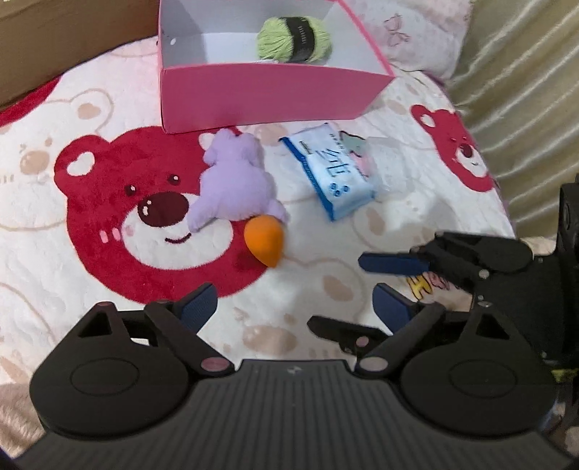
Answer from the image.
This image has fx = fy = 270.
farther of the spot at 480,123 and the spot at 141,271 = the spot at 480,123
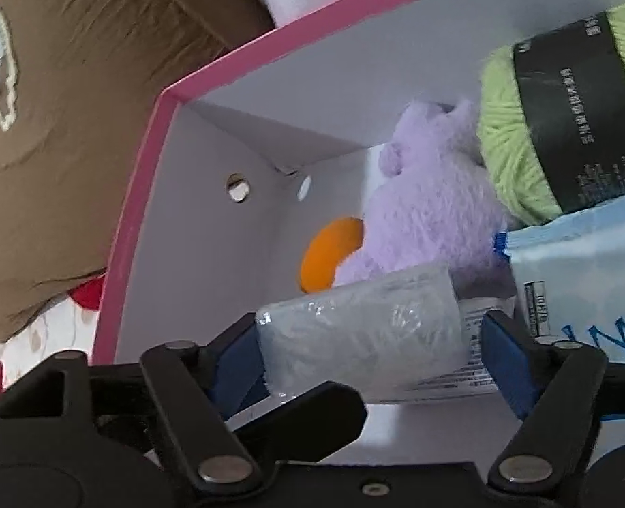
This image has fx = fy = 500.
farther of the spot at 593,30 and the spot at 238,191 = the spot at 238,191
